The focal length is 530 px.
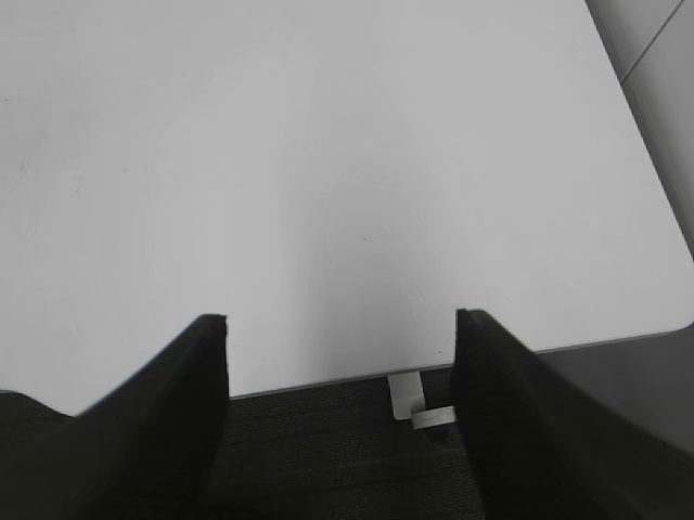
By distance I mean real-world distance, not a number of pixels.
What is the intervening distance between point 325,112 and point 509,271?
0.557ft

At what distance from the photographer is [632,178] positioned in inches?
14.53

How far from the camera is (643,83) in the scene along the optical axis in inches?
16.63

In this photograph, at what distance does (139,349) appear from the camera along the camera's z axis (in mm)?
318

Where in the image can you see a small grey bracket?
(419,402)

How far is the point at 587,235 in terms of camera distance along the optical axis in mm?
352

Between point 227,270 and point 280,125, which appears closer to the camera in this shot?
point 227,270

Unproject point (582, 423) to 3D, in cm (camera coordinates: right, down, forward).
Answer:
(3.3, 2.6, 7.5)

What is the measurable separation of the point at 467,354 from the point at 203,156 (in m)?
0.301

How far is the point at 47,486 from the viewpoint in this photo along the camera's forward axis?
0.061 meters

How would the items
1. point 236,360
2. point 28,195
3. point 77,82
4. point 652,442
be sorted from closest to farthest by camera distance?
point 652,442 → point 236,360 → point 28,195 → point 77,82

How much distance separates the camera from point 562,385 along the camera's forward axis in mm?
86

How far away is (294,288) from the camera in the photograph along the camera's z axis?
334 mm

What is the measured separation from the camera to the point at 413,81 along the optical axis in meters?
0.396

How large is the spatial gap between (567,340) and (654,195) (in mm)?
124

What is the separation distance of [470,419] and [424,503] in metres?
0.946

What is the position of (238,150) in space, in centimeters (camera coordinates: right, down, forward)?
(-7.8, -6.3, 37.1)
